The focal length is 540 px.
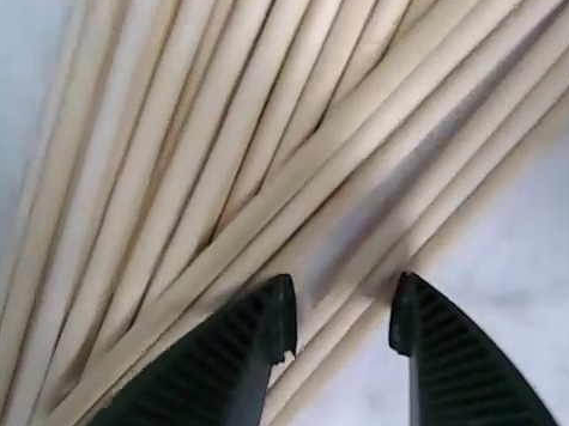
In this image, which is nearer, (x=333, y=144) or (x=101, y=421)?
(x=101, y=421)

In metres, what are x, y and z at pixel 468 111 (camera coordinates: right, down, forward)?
(0.047, -0.026, 0.137)

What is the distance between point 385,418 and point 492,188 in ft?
0.255

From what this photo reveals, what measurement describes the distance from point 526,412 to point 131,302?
0.102 metres

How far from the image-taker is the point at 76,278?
0.150m

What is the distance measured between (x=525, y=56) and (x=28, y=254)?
137 millimetres

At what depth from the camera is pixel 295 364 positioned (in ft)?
0.536

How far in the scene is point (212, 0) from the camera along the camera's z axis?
0.130 meters

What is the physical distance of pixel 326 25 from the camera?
0.430ft

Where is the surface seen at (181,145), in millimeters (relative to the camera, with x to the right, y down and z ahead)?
(-26, -17, 140)

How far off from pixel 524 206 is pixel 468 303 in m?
0.032

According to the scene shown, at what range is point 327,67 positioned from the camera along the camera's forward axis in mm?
134

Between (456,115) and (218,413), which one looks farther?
(456,115)

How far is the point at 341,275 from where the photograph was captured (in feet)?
0.496

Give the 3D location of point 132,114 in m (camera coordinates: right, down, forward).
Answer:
(-0.037, -0.024, 0.138)

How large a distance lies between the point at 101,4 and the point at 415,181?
8.8cm

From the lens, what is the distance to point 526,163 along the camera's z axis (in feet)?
0.463

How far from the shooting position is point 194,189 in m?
0.143

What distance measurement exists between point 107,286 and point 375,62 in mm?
91

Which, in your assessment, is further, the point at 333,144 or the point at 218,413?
the point at 333,144

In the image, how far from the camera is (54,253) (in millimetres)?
149
